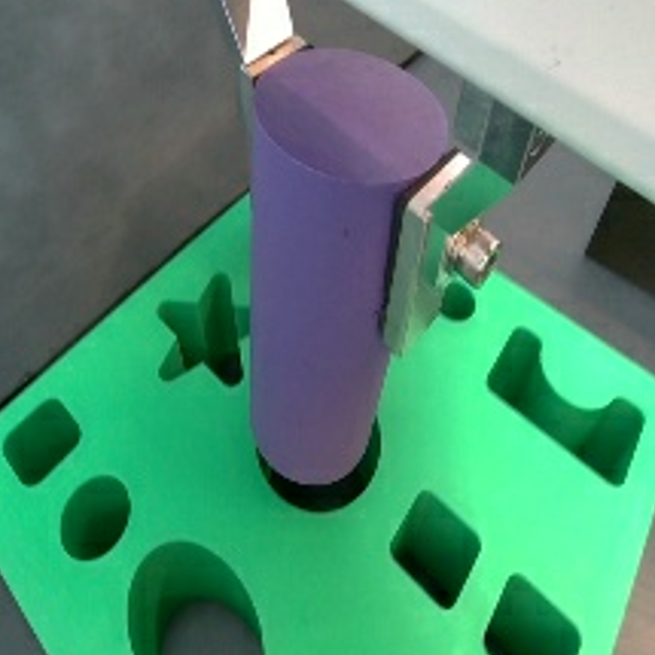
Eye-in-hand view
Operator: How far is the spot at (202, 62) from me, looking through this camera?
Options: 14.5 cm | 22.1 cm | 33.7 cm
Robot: 33.7 cm
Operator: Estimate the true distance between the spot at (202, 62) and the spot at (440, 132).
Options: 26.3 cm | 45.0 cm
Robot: 26.3 cm
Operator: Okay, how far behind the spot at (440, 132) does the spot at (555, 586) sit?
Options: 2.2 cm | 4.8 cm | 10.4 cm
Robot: 4.8 cm
